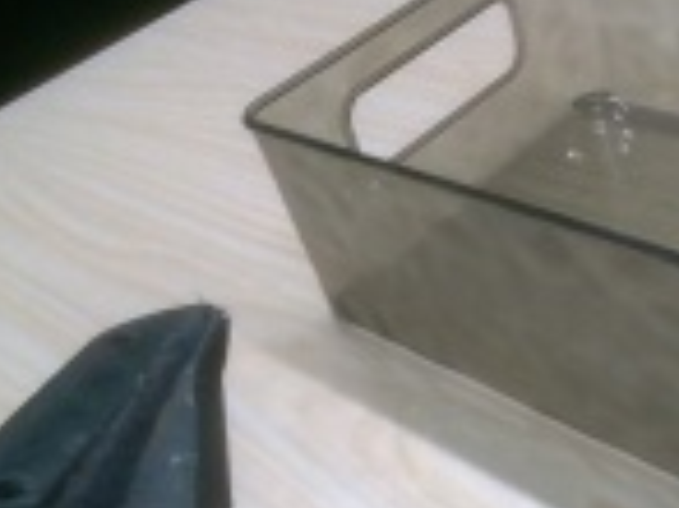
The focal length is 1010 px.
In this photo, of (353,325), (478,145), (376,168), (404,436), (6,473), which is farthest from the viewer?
(478,145)

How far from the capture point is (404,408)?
294 mm

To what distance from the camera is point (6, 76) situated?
1.191 metres

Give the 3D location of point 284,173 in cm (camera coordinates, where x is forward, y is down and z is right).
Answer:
(29.7, -2.3, -1.5)

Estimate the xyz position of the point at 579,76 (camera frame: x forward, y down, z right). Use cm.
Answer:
(38.6, -6.9, 9.4)

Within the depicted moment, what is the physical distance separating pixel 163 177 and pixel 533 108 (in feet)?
0.563

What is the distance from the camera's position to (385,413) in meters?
0.295

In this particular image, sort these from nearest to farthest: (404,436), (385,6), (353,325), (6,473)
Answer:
1. (6,473)
2. (404,436)
3. (353,325)
4. (385,6)

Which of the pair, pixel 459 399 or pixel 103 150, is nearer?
pixel 459 399

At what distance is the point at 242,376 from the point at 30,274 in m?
0.136

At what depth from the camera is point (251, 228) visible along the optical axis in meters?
0.401

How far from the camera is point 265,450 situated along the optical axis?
299 mm

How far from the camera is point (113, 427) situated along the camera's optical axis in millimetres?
78

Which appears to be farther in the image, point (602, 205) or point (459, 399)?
point (602, 205)

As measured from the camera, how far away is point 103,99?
1.802 ft

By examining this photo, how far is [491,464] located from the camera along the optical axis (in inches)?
10.51

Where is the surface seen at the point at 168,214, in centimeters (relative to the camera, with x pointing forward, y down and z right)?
(43.0, -1.6, -6.8)

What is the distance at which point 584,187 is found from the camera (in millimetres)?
351

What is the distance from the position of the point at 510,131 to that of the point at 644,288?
17.8 centimetres

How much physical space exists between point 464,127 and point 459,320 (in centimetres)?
10.5

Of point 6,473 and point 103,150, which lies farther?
point 103,150

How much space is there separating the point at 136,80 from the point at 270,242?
207 millimetres

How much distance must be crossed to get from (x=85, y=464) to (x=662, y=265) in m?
0.145
